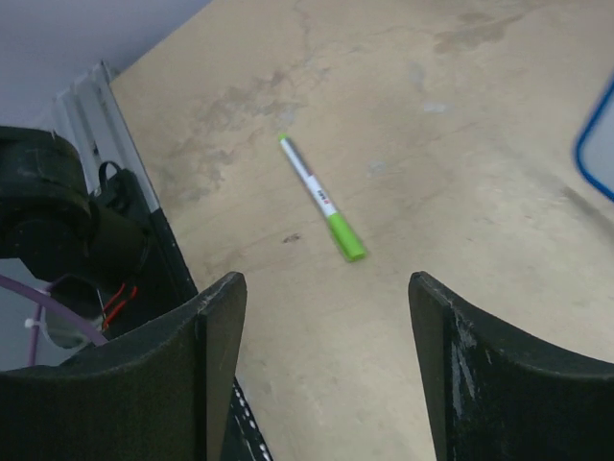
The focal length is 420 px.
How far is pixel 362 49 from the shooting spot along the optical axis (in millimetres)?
388

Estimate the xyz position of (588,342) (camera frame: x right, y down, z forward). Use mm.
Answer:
(165, 65, 231)

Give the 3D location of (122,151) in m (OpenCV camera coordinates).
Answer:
(-0.200, -0.086, 0.464)

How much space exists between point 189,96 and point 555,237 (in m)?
0.380

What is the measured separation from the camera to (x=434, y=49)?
356 millimetres

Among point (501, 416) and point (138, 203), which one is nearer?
point (501, 416)

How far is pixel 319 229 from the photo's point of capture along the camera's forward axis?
331mm

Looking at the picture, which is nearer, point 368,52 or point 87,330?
point 87,330

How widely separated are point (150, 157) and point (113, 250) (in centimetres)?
13.9

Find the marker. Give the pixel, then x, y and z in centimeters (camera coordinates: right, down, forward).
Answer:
(320, 199), at (1.2, -2.5, 33.4)

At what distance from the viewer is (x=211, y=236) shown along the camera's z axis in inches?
14.60

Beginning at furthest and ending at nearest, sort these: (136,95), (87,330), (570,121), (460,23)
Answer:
(136,95) > (460,23) > (87,330) > (570,121)

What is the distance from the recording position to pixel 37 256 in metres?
0.288

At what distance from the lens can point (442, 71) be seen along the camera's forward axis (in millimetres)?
344

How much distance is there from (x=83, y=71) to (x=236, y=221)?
338mm

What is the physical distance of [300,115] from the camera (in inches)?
15.17

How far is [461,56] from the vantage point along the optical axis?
343mm

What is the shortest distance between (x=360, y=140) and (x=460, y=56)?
0.363ft
